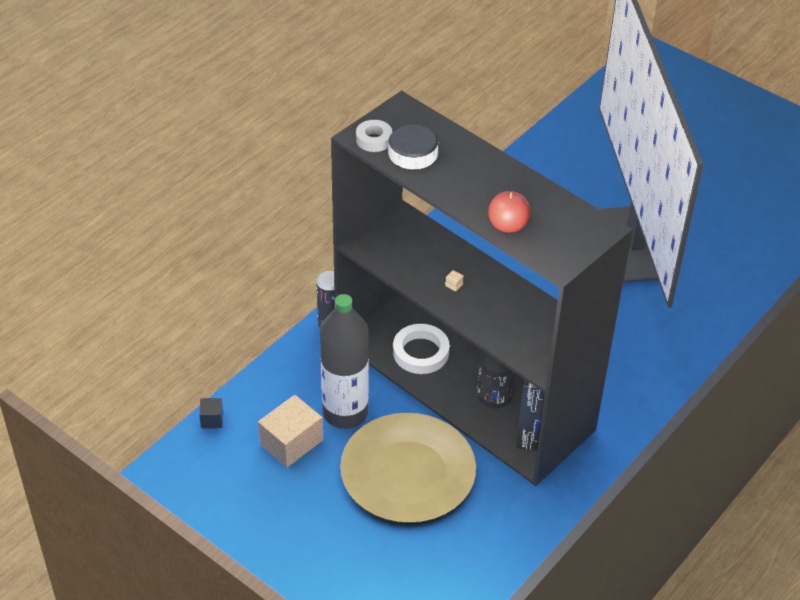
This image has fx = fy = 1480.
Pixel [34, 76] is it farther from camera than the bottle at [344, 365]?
yes
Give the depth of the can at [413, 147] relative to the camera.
around 2.52 m
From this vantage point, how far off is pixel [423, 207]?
around 4.12 m
